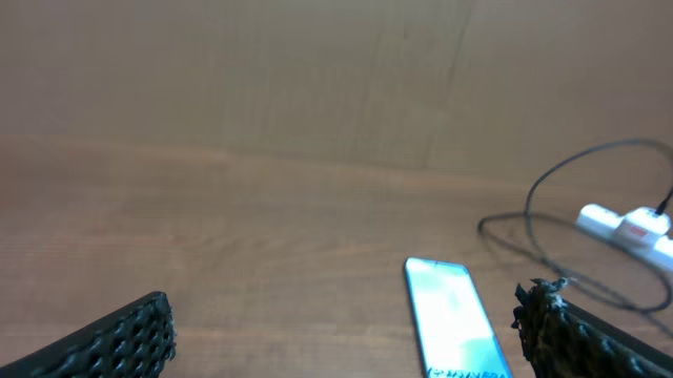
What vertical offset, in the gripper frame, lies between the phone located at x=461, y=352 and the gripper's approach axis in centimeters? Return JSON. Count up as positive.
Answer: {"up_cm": -18.8}
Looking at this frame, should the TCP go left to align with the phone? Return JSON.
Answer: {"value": false}
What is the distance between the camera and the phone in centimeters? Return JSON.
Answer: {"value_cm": 29.9}
